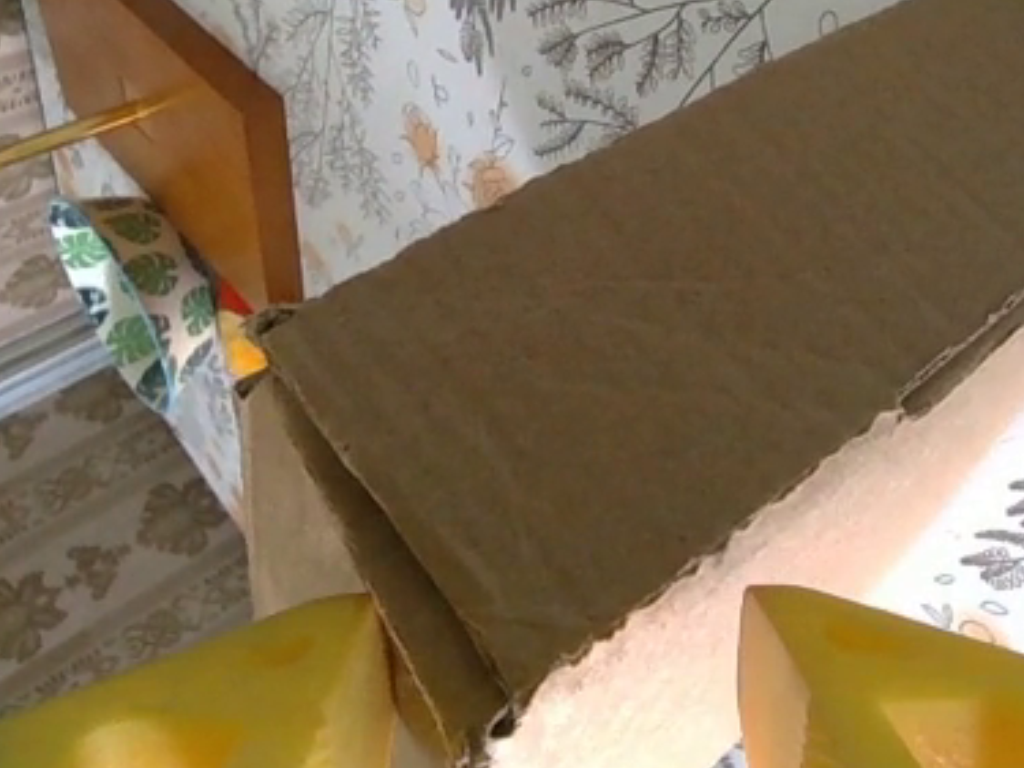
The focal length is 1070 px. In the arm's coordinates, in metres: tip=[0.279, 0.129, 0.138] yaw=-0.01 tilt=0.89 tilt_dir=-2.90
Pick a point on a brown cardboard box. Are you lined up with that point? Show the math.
Brown cardboard box: pixel (703, 373)
Going straight down, the gripper lands at: (570, 643)
Gap right in the image ≈ -0.005 m, after correcting for the viewing angle (in raw pixels, the point is right of the landing spot)
Gap up in the image ≈ 0.017 m
Image right, in the arm's axes = (cos(yaw), sin(yaw)) = (cos(-0.01), sin(-0.01)) = (1.000, -0.010)
Image up, in the arm's axes = (-sin(yaw), cos(yaw)) = (0.010, 1.000)
Move = gap right * image right + gap up * image up = -0.005 * (1.000, -0.010) + 0.017 * (0.010, 1.000) = (-0.005, 0.017) m
Goal = tip + move = (0.279, 0.129) + (-0.005, 0.017) = (0.274, 0.146) m
Distance to move = sqrt((-0.005)^2 + 0.017^2) = 0.018 m
Lined up (within 0.02 m)? 0.018 < 0.02, so yes
